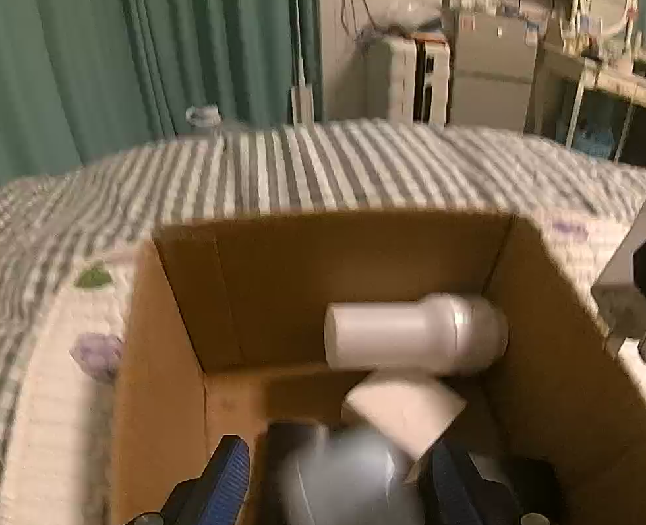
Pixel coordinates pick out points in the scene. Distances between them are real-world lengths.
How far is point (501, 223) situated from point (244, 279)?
13.1 cm

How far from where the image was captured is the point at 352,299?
21.1 centimetres

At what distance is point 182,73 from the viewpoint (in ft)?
5.92

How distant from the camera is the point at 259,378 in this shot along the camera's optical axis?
0.756 feet

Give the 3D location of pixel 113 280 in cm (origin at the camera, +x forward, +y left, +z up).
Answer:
(25.5, 14.5, -0.7)

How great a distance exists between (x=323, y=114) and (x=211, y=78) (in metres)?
0.59

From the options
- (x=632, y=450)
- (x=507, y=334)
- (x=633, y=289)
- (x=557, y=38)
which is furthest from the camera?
(x=557, y=38)

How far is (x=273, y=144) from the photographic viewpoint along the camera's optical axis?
41.5cm

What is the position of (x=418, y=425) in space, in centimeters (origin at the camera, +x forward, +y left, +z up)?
(18.0, -4.6, -7.7)

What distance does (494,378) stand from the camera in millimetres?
212

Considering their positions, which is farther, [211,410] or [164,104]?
[164,104]

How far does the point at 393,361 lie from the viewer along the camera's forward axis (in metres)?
0.19

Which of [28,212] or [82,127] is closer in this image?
[28,212]

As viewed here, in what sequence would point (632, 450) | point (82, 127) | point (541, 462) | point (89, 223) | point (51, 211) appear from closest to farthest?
1. point (632, 450)
2. point (541, 462)
3. point (89, 223)
4. point (51, 211)
5. point (82, 127)

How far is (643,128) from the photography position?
5.621 feet

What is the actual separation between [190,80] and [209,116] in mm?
702

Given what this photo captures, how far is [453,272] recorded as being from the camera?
208 mm

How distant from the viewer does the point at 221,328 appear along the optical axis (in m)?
0.21

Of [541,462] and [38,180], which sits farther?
[38,180]

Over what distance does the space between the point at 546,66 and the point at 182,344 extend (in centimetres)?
218.1

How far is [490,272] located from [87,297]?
25.6cm

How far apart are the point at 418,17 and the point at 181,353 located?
1.67 meters

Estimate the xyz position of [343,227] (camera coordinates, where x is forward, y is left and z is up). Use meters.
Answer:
(0.184, -0.009, 0.016)
